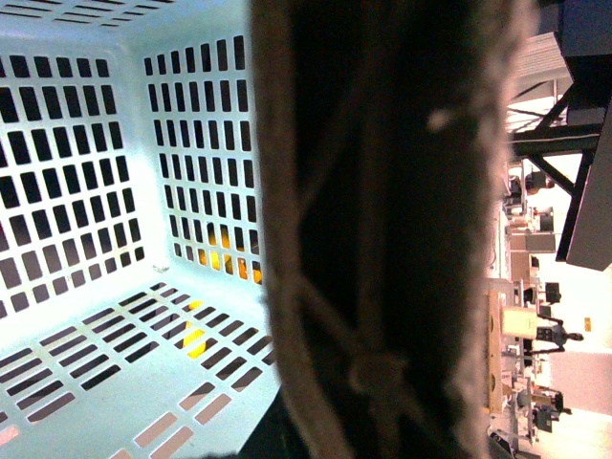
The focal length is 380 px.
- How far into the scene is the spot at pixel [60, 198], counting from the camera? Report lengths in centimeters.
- 26.5 centimeters
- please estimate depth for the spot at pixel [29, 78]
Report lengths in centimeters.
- 23.4 centimeters
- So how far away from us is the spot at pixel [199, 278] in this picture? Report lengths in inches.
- 12.5 inches
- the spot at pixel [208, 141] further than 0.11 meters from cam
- Yes
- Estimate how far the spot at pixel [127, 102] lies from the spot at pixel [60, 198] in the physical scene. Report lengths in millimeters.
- 85 millimeters
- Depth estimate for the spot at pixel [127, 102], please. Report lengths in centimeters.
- 28.3 centimeters
